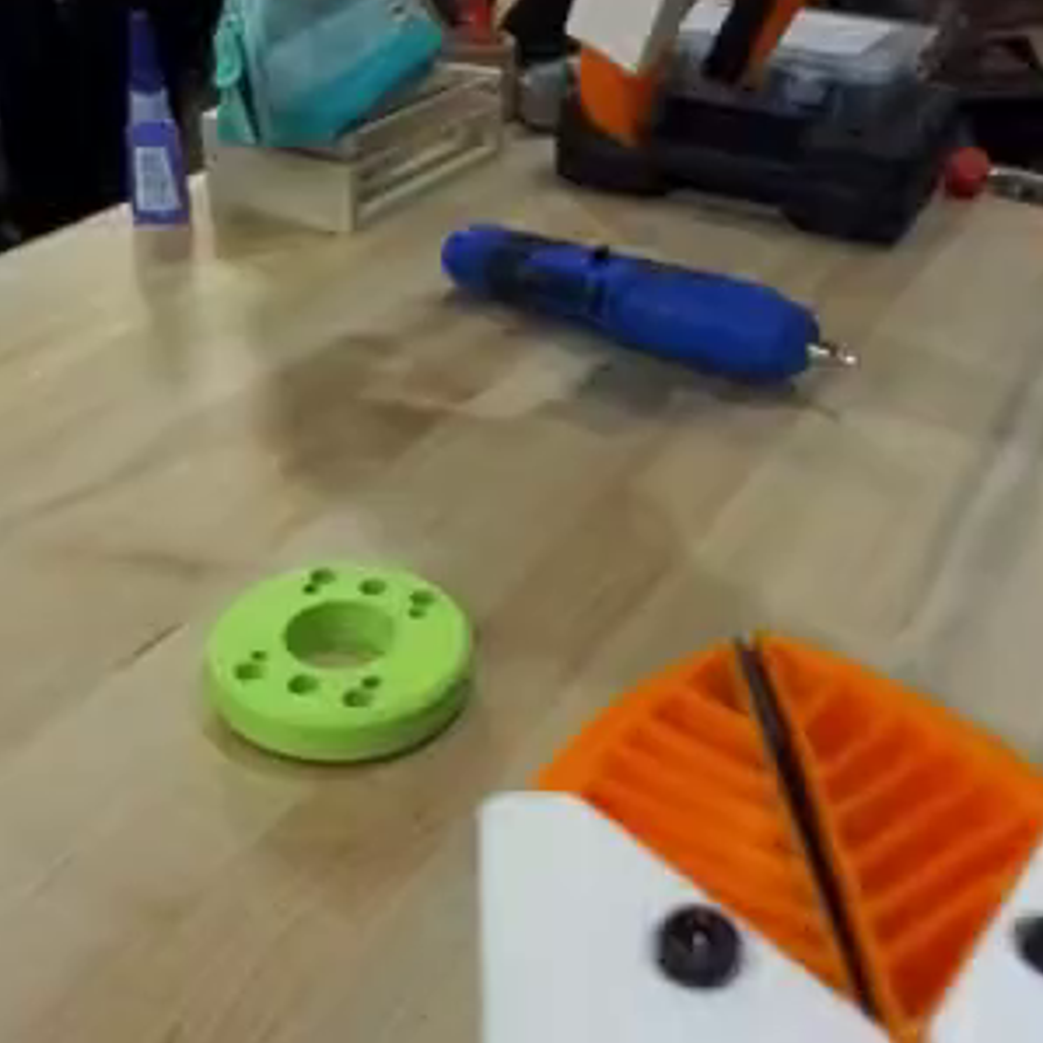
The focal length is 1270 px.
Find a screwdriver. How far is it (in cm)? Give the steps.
Location: (715, 323)
Endpoints: (441, 255), (852, 357)
Apparent size = sqrt((852 - 441)^2 + (357 - 255)^2) = 423 px
Real size ≈ 22.1 cm
Distance from the camera = focal length * real size / apparent size = 1270 * 22.1 / 423 = 66.4 cm
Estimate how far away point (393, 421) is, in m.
0.589
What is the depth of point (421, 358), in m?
0.643
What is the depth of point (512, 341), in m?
0.660
